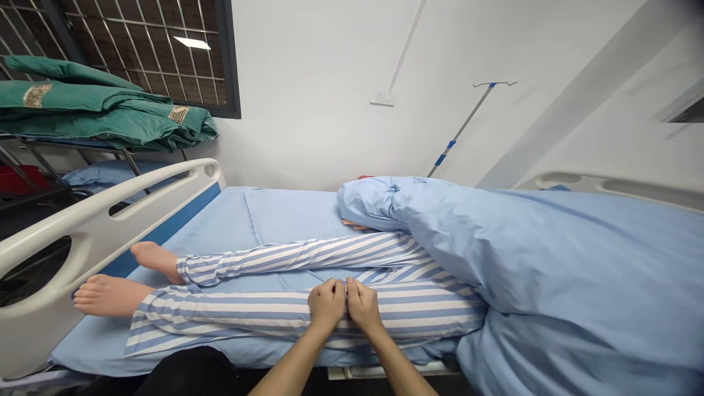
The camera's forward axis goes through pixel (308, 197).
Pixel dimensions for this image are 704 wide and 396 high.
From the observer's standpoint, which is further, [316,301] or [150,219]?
[150,219]

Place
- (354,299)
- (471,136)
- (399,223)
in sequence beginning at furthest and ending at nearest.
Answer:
(471,136), (399,223), (354,299)

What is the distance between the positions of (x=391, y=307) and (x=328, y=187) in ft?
3.594

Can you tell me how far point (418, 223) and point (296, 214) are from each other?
1.608 ft

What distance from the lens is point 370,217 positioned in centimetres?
66.8

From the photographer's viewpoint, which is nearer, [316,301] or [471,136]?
[316,301]

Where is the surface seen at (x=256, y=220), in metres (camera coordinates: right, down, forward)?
(-0.227, 0.135, 0.744)

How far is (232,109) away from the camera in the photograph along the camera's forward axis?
1.164m

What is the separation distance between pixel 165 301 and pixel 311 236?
447 mm

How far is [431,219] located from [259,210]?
672mm

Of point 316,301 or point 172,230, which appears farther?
point 172,230

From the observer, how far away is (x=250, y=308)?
357 millimetres

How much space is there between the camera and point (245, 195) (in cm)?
95.3

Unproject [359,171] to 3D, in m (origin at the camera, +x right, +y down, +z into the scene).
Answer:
(0.402, -0.271, 1.348)

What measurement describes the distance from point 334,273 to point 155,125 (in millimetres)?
1184

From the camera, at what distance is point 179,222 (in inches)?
26.09

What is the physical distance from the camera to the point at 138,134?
74.4 centimetres

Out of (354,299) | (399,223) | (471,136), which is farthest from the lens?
(471,136)

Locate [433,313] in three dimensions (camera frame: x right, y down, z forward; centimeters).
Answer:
(26.9, 33.0, 36.6)

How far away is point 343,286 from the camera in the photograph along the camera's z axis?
1.151 feet

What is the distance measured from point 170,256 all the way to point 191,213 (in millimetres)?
352

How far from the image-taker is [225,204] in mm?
859

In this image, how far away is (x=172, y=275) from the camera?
1.423ft
